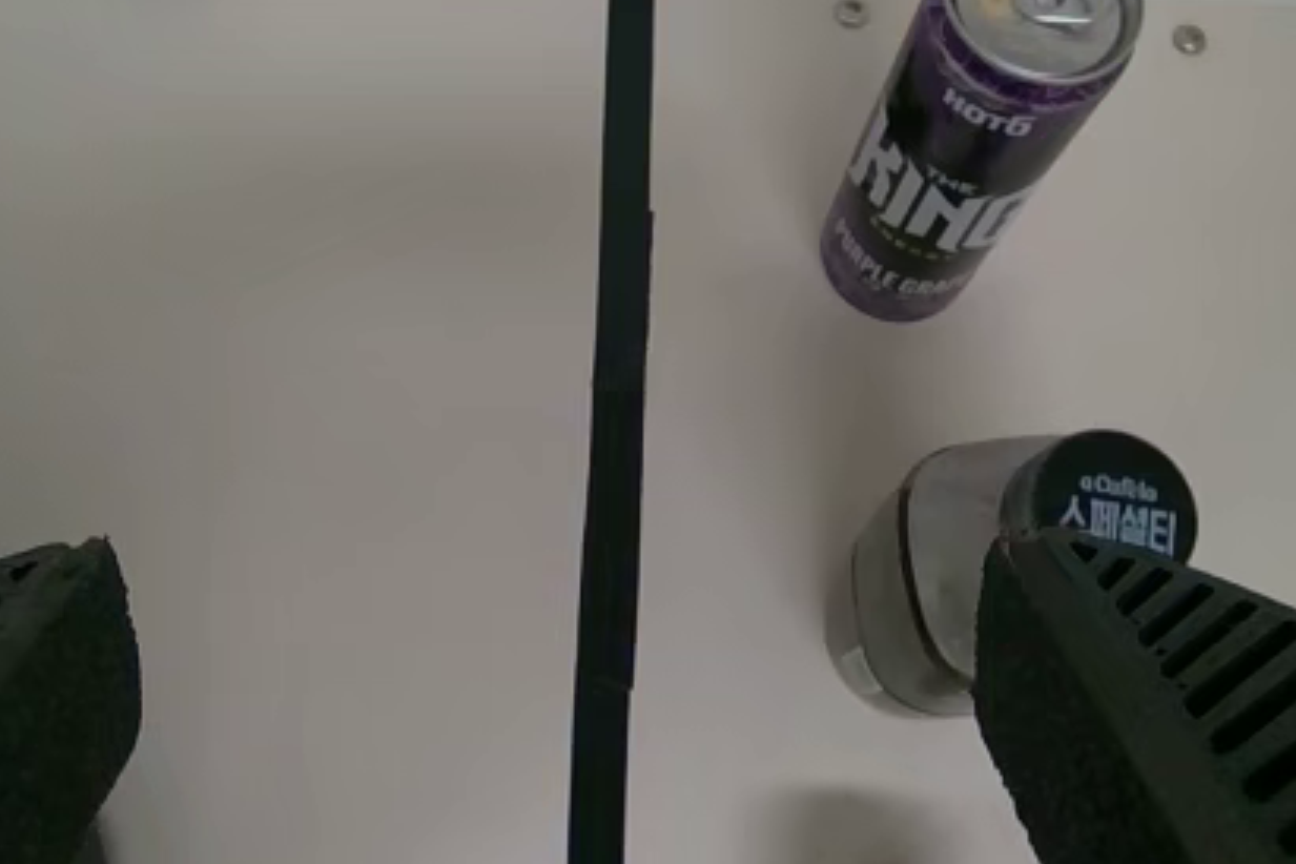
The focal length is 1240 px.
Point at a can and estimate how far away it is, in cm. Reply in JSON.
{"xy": [1026, 26], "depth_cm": 32.2}
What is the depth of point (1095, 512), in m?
0.271
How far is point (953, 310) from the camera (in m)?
0.464
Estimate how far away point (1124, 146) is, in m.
0.488
